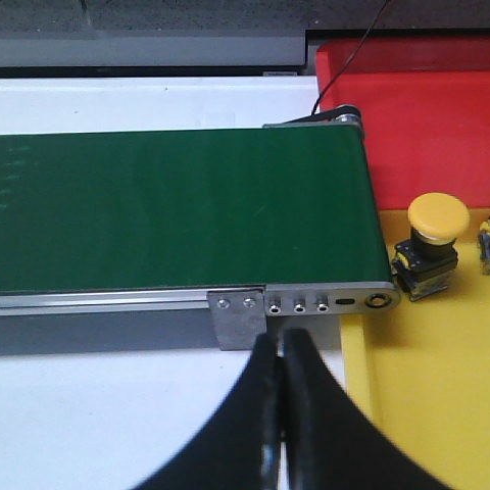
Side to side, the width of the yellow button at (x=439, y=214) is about 4 centimeters.
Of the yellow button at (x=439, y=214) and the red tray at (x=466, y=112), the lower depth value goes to the yellow button.
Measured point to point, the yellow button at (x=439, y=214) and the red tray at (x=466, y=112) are 24 centimeters apart.
